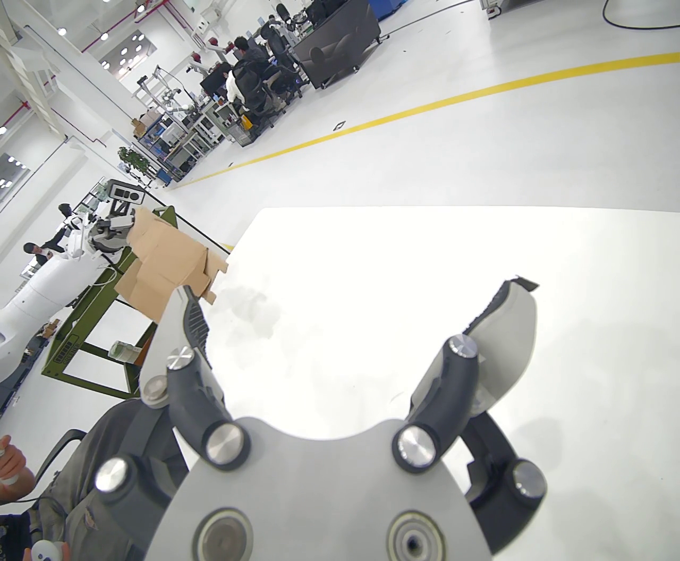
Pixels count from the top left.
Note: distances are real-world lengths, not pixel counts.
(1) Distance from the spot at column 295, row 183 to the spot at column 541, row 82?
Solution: About 1.84 m, straight-line.
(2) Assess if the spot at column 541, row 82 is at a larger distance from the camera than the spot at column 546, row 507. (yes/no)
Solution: Yes
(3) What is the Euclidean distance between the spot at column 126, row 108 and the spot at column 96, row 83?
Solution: It comes to 0.49 m.
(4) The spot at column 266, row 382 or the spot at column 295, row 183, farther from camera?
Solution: It would be the spot at column 295, row 183.
